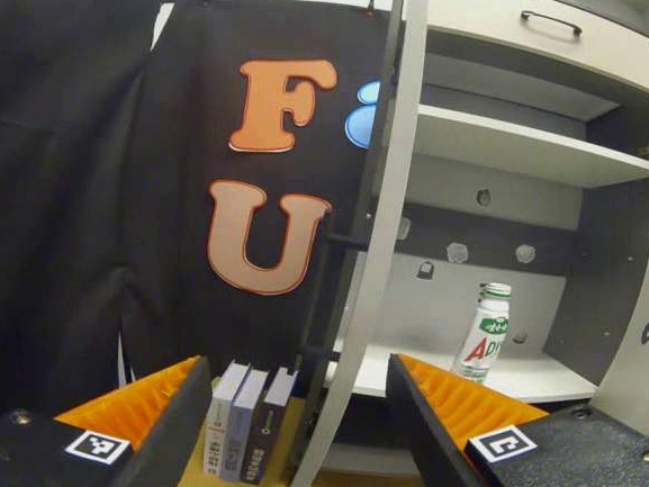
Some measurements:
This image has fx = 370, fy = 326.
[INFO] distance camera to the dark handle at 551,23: 16 in.
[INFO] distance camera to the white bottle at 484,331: 18 in.
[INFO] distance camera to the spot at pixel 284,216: 38 in.
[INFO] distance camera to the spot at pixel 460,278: 28 in.
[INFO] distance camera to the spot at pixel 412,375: 5 in.
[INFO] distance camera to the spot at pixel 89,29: 25 in.
